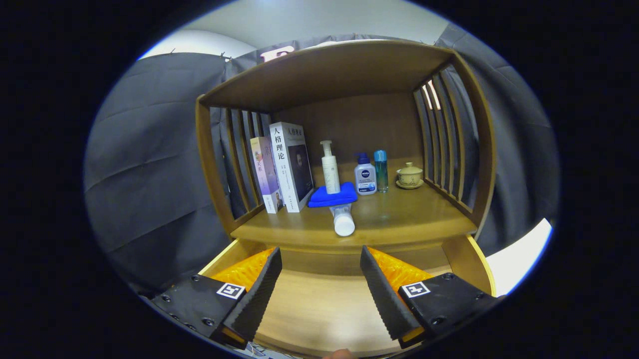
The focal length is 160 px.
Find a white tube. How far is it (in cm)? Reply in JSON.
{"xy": [343, 220], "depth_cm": 27.7}
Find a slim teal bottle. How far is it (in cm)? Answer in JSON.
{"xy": [381, 170], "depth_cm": 45.1}
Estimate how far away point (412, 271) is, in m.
0.09
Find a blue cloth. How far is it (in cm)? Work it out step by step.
Location: (333, 197)
Opposite edges: (310, 199), (354, 191)
Span in pixels = √((354 − 310)² + (199 − 191)²) = 45 px
True span ≈ 12.6 cm
Distance from the camera = focal length × true span ÷ span in pixels = 160 × 12.6 ÷ 45 = 44.8 cm
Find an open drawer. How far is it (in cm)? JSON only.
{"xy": [319, 304], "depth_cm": 22.9}
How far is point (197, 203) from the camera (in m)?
0.71
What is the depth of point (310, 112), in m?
0.54
